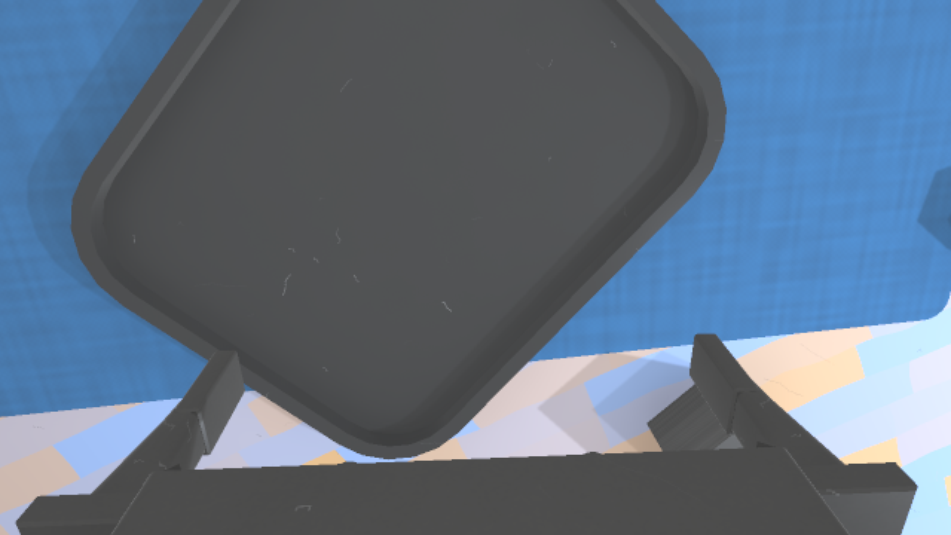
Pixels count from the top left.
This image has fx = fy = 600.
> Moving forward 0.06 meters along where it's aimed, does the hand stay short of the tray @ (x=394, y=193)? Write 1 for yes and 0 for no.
1
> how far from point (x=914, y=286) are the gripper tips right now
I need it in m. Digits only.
0.261
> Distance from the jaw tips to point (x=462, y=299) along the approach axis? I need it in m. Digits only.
0.124
